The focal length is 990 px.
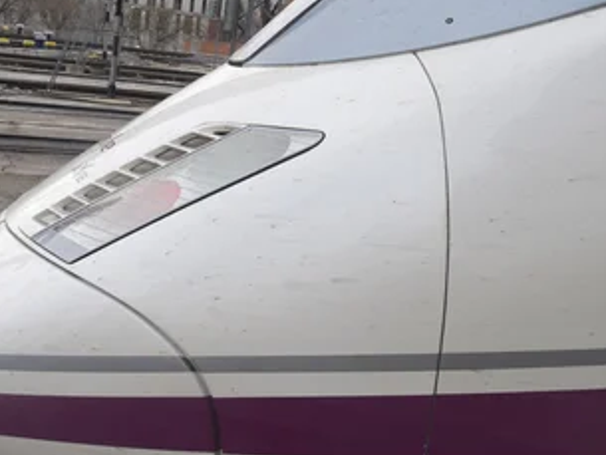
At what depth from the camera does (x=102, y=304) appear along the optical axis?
2102 mm

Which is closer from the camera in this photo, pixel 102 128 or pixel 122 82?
pixel 102 128

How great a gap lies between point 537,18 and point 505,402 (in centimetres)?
89

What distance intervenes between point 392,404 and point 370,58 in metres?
0.85

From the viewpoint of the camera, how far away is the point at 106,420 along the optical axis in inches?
83.0

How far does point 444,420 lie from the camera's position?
2.06m

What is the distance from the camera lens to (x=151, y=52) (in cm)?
4417

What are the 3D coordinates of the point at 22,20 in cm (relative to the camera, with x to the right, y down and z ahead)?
(-1956, -1446, 7044)

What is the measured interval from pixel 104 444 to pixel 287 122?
819mm

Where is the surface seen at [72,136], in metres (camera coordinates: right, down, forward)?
(-3.75, -1.49, 16.42)

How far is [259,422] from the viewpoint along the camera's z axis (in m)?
2.07

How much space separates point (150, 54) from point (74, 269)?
42.4m

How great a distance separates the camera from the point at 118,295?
2.10 meters

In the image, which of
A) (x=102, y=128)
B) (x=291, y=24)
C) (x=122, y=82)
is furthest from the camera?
(x=122, y=82)

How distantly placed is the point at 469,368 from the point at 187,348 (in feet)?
1.91

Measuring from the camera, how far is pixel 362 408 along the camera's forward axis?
2.06 meters

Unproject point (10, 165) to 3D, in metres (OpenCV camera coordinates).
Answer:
(-3.78, -0.80, 13.08)

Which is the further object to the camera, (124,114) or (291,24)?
(124,114)

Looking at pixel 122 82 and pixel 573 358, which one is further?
pixel 122 82

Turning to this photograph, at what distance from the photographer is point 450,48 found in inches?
90.9

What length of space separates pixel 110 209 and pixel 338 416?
0.72 m

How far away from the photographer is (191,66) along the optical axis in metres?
39.9

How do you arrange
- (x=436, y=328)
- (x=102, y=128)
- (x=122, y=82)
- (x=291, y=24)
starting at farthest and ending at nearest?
(x=122, y=82)
(x=102, y=128)
(x=291, y=24)
(x=436, y=328)
